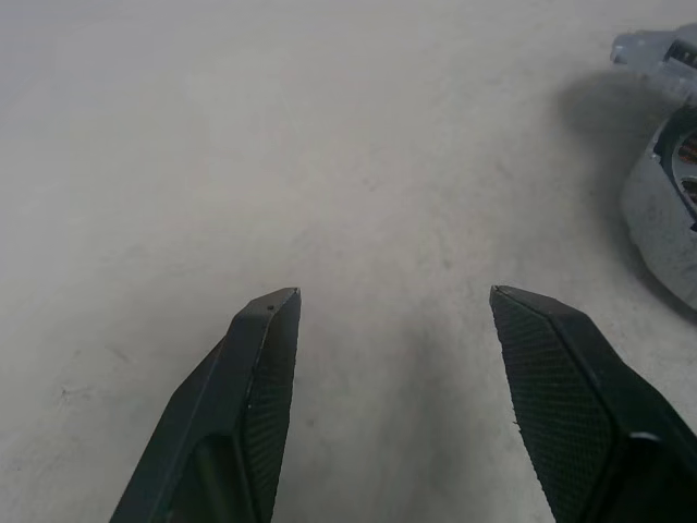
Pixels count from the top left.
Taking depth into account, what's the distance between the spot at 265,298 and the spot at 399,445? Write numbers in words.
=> Five centimetres.
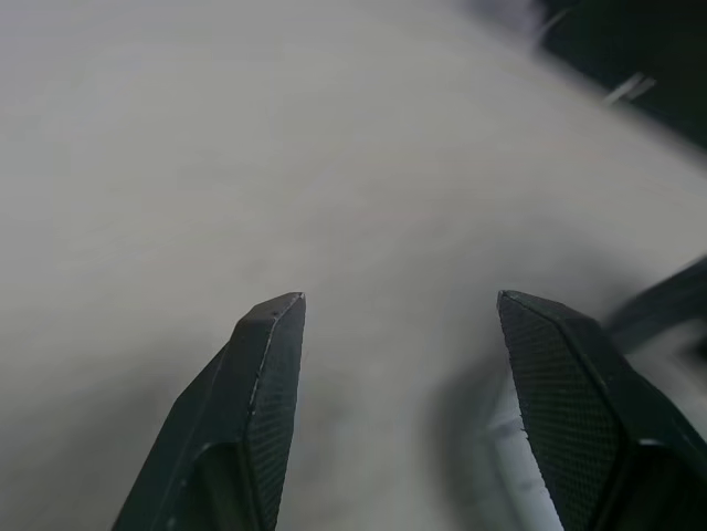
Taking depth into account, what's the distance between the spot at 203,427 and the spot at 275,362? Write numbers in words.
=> Two centimetres.
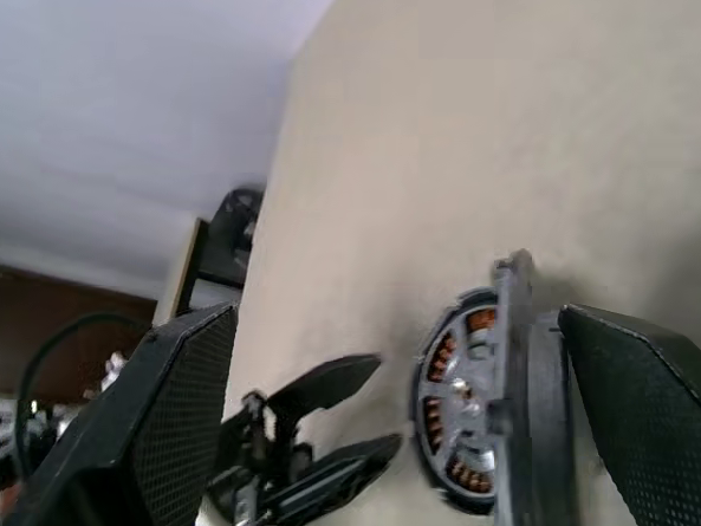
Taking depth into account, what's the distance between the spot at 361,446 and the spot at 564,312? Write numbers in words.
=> Fourteen centimetres.
